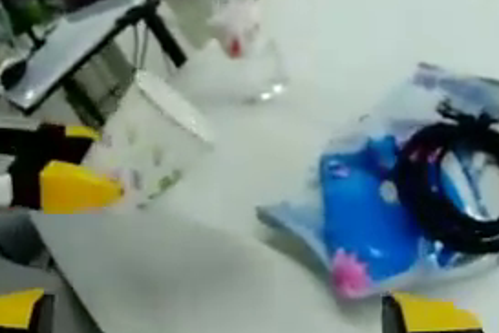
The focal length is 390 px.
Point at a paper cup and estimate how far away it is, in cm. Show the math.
Location: (156, 134)
Edge pixels: (113, 113), (178, 178)
Apparent size = sqrt((178 - 113)**2 + (178 - 113)**2) = 92 px
Physical size ~ 5.5 cm
Depth = focal length * physical size / apparent size = 390 * 5.5 / 92 = 23.3 cm
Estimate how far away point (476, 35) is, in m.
0.35
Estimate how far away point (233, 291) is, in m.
0.28
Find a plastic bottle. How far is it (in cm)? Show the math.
Location: (233, 22)
Edge pixels: (217, 38), (258, 19)
Apparent size = sqrt((258 - 217)**2 + (38 - 19)**2) = 45 px
Physical size ~ 5.1 cm
Depth = focal length * physical size / apparent size = 390 * 5.1 / 45 = 44.2 cm
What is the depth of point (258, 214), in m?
0.30
